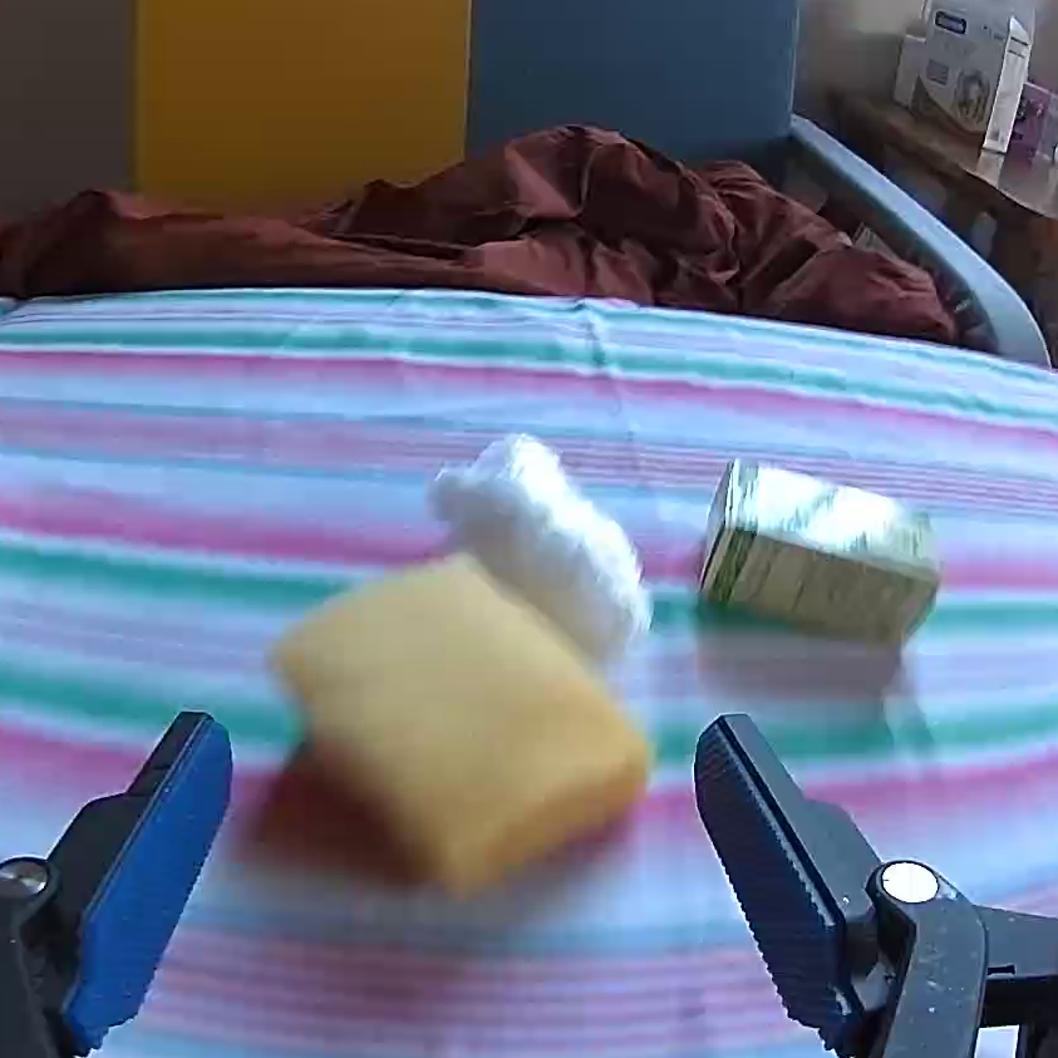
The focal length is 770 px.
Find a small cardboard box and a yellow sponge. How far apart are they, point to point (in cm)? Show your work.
Small cardboard box: pixel (977, 37), depth ≈ 73.3 cm
Yellow sponge: pixel (447, 699), depth ≈ 15.3 cm
Difference in the image plane ≈ 100.4 cm
Depth difference = 73.3 − 15.3 = 58.0 cm
Total distance = √(difference in the image plane² + depth difference²) = √(100.4² + 58.0²) = 115.9 cm
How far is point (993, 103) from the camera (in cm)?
75.8
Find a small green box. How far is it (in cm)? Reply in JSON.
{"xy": [810, 551], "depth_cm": 20.3}
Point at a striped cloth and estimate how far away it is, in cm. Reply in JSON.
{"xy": [370, 1017], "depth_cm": 13.1}
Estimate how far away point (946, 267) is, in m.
0.501
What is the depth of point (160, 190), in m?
0.787
